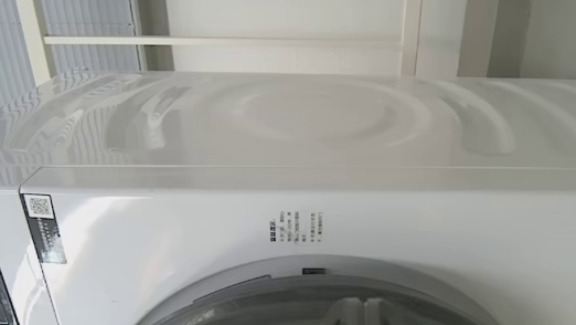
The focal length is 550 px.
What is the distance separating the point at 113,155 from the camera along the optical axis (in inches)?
19.53

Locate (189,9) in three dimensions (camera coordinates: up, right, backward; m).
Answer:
(0.324, -0.207, -1.236)

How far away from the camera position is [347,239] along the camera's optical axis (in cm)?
44.7

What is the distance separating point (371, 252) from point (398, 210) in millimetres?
47

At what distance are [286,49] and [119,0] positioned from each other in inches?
14.39

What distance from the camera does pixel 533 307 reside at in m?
0.459

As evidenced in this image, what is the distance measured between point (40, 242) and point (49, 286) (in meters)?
0.046

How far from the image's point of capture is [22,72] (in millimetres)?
1299

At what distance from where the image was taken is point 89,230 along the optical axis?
46.4 centimetres

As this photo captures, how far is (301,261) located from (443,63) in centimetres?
94.3

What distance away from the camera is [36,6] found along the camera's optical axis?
1.141m

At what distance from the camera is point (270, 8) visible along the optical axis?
122.4 centimetres

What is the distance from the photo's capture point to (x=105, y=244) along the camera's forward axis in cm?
47.1

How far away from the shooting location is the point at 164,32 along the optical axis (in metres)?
1.258

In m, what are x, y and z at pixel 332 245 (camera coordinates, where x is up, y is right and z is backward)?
(-0.070, 0.038, -0.447)

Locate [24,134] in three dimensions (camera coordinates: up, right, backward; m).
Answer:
(0.025, -0.247, -0.545)
